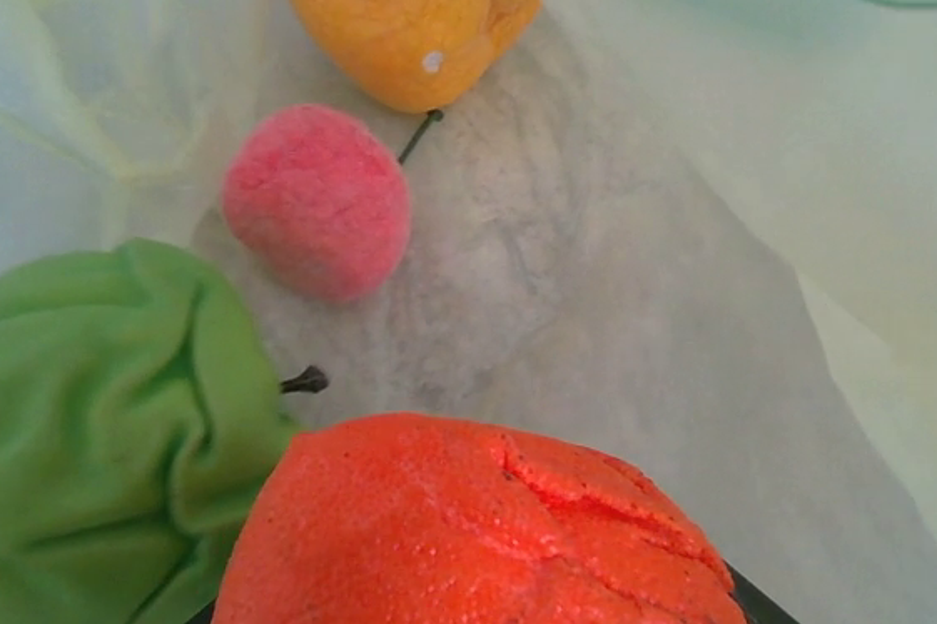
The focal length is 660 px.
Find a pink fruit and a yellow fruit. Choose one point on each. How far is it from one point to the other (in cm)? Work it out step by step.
Pink fruit: at (316, 199), depth ≈ 13.5 cm
Yellow fruit: at (396, 10), depth ≈ 14.7 cm
Offset in the image plane ≈ 4.8 cm
Depth offset = 14.7 − 13.5 = 1.2 cm
Total distance = √(offset in the image plane² + depth offset²) = √(4.8² + 1.2²) = 4.9 cm
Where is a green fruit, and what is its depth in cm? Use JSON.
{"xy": [96, 444], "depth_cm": 8.6}
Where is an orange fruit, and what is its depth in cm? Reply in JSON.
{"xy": [480, 593], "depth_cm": 6.3}
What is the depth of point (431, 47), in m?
0.154
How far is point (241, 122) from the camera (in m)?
0.179
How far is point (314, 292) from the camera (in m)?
0.150
